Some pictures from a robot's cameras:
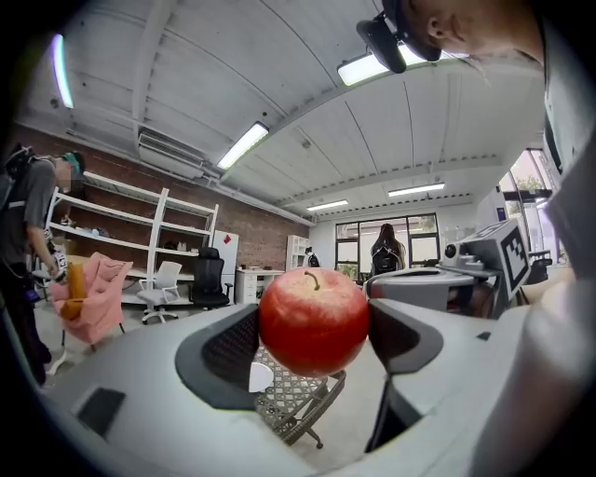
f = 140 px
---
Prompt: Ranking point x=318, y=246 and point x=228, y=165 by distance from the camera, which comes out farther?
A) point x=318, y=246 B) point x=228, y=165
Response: A

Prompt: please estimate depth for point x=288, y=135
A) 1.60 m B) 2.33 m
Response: A

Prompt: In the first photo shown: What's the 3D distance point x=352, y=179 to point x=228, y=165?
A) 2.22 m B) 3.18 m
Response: A

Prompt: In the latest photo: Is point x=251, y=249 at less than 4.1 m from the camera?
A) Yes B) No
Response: A

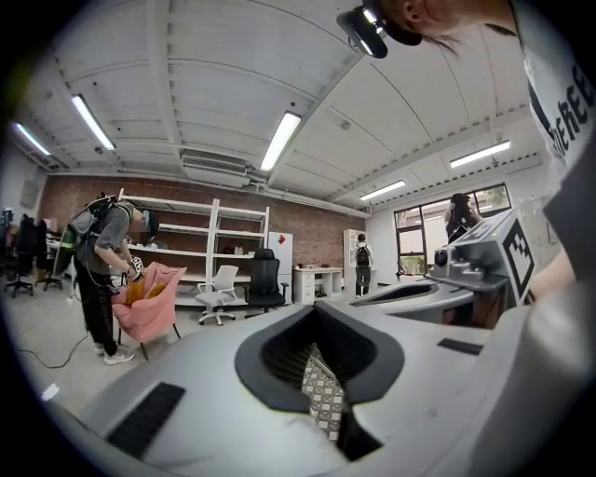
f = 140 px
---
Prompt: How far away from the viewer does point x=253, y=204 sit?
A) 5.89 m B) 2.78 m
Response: B

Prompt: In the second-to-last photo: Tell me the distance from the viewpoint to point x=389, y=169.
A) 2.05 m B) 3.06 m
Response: A

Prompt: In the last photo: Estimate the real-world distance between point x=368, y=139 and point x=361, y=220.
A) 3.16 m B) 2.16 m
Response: A

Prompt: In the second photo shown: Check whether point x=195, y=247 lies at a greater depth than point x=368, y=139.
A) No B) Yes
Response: B

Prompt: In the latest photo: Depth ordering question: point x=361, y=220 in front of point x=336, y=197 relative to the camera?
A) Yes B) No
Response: B

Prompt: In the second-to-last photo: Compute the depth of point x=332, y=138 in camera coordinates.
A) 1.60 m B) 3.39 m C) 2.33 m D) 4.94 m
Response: A

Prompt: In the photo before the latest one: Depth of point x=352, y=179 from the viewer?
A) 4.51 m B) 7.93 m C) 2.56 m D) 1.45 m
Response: C

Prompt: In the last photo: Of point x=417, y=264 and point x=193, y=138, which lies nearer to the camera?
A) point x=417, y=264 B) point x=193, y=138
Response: B

